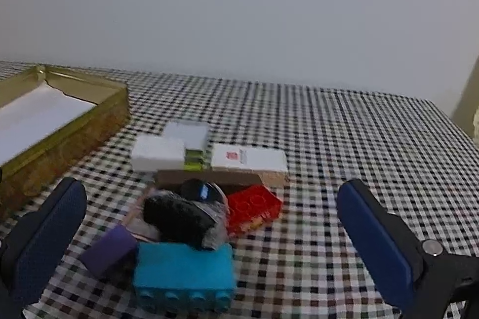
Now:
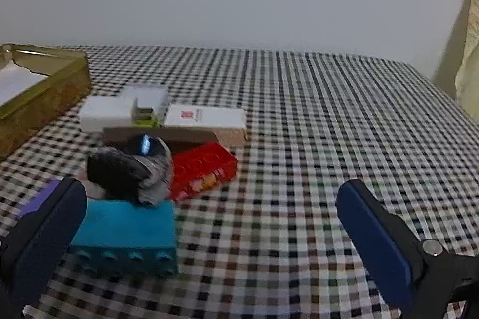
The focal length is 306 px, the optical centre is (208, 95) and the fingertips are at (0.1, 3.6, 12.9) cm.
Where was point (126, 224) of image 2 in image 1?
[188, 266]
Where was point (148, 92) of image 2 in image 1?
[191, 129]
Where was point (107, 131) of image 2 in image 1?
[162, 173]
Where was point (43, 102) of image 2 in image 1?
[85, 133]
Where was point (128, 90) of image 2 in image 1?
[172, 127]
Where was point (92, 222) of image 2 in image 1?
[154, 265]
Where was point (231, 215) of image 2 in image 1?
[276, 254]
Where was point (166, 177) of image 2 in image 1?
[226, 223]
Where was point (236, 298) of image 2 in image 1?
out of view
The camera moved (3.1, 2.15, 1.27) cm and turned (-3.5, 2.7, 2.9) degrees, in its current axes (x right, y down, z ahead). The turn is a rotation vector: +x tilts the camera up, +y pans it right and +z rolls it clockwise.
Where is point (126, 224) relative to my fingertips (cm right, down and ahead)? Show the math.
In image 1: (188, 266)
Lens distortion: too large to triangulate
Depth by eye ≈ 15.2 cm
Right of the camera ≈ -4.4 cm
Down from the camera ≈ 7.0 cm
Offset = (right, down, depth) − fingertips = (-4.4, 7.0, 15.2) − (0.1, 3.6, 12.9) = (-4.5, 3.4, 2.3) cm
If I closed now, would that point be between the fingertips? no
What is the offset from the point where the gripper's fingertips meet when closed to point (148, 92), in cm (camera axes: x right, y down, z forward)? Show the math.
In image 1: (191, 129)
Lens distortion: small
With the camera's turn undone = (191, 129) rotated by (3.5, -2.7, -2.9) degrees = (178, 111)
Shift in x = 178 − 148 = 30 px
Pixels from centre = 178 − 208 = -30 px
Depth = (focal length × move right − pixels from centre × move ahead) / shift = (306 × 3.1 − (-30) × 1.27) / 30 = (948.6 − (-38.1)) / 30 = 986.7 / 30 = 32.9 cm
Right of the camera = (x − centre x) × depth / focal length = (148 − 208) × 32.9 / 306 = -6.5 cm
Down from the camera = (y − centre y) × depth / focal length = (92 − 95) × 32.9 / 306 = -0.3 cm
Offset = (right, down, depth) − fingertips = (-6.5, -0.3, 32.9) − (0.1, 3.6, 12.9) = (-6.6, -3.9, 20.0) cm
If I closed now, would that point be between the fingertips? no
